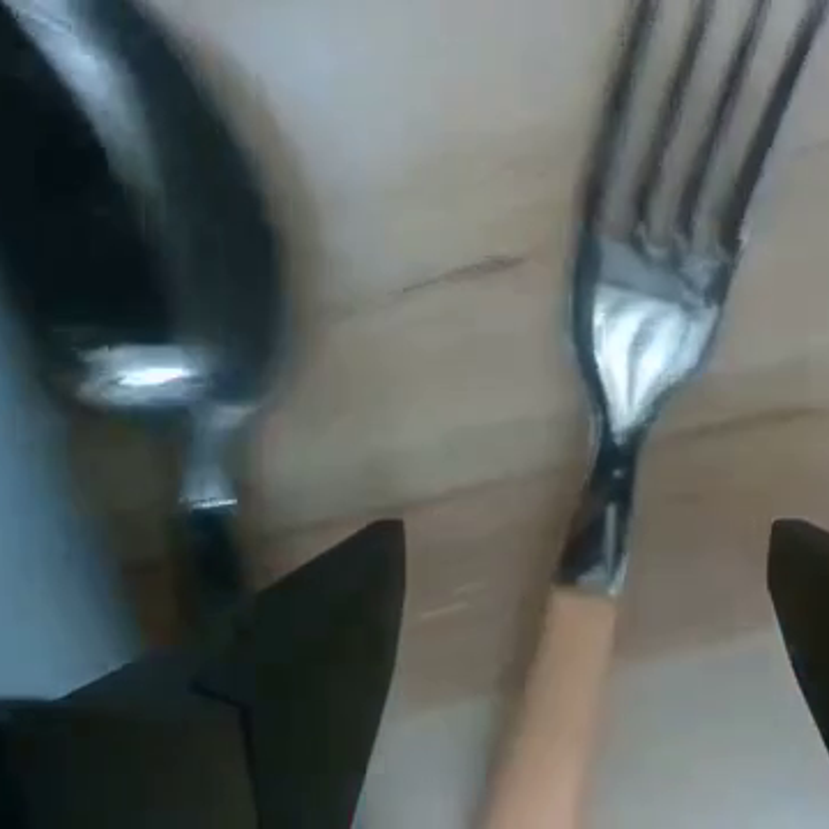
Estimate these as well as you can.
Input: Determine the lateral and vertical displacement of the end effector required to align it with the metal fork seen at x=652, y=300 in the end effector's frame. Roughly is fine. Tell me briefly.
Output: It needs 1 cm right and 3 cm up.
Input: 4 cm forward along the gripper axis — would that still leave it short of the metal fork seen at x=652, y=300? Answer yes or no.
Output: No
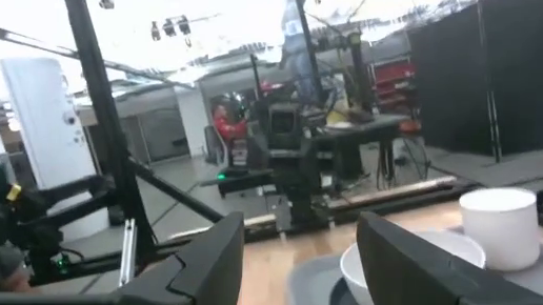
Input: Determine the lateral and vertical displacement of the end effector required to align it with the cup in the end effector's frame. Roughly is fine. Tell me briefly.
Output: It needs 28 cm right and 17 cm down.
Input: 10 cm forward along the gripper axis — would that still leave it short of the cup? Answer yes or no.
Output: Yes
